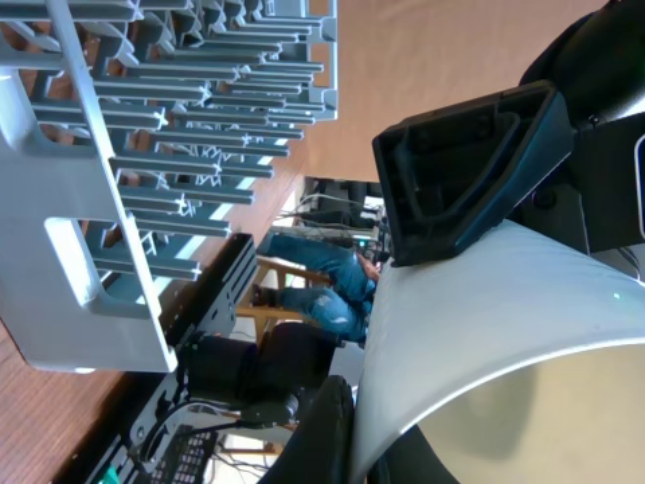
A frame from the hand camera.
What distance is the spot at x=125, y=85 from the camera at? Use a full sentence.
The spot at x=125, y=85 has a depth from the camera of 297 millimetres.
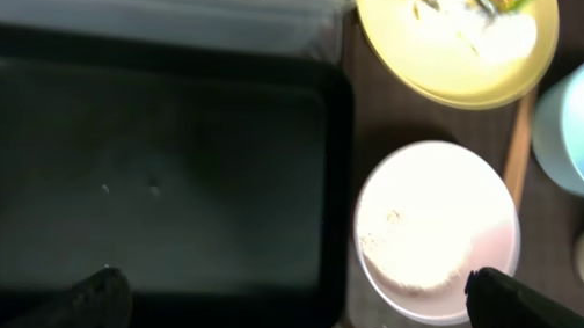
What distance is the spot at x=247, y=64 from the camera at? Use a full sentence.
The spot at x=247, y=64 has a depth from the camera of 265 millimetres.
